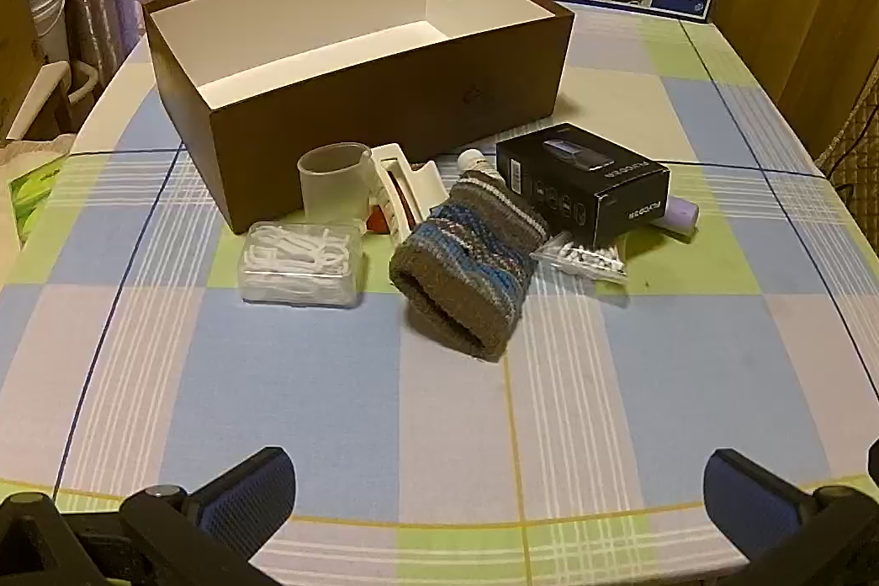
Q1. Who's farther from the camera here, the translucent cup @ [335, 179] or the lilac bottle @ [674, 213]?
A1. the lilac bottle

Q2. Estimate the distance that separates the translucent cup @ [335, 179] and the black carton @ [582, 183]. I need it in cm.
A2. approx. 17.8 cm

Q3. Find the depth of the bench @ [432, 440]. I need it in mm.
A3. approx. 374 mm

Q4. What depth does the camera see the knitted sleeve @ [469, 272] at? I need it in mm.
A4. approx. 422 mm

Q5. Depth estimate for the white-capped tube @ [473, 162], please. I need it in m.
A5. approx. 0.524 m

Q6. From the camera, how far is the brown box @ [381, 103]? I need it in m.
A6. approx. 0.471 m

